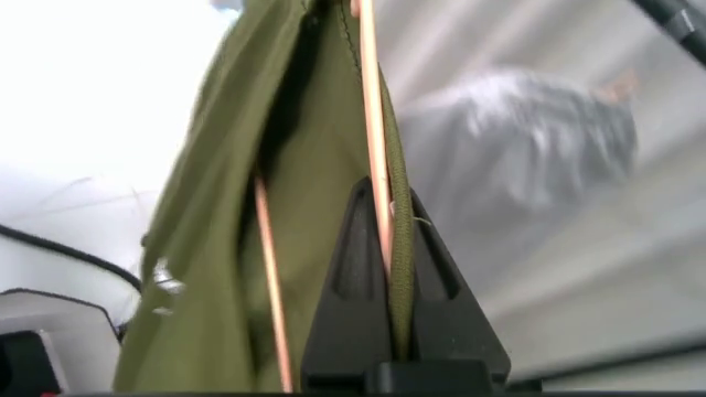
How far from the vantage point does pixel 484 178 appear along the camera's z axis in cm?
47.8

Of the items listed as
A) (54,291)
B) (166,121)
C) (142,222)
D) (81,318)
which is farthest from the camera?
(166,121)

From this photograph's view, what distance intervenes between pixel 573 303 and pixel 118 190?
4.640ft

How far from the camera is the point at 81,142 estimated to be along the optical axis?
113.2 centimetres

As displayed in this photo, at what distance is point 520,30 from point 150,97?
1283 mm

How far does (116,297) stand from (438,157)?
3.128 ft

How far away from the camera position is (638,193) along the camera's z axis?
2.676 feet

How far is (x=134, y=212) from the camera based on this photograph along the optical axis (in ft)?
3.61

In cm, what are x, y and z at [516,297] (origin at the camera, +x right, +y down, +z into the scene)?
(51.9, 31.4, 110.8)

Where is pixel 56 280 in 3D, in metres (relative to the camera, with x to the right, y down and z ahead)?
(-0.765, 0.217, 0.905)

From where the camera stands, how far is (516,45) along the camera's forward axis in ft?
3.05

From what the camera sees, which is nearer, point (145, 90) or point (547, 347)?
point (547, 347)

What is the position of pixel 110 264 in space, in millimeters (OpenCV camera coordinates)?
(-680, 189, 991)

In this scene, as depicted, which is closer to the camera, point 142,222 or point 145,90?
point 142,222

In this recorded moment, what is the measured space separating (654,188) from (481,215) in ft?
1.85

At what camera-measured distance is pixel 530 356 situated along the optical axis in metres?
1.15

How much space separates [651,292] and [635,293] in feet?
0.10

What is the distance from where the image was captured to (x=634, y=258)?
2.819 feet

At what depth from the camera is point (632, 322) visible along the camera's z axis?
908 millimetres

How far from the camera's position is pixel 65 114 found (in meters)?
1.15

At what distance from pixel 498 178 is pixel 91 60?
4.968 feet

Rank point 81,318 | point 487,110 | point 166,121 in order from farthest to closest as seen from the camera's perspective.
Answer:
point 166,121, point 81,318, point 487,110
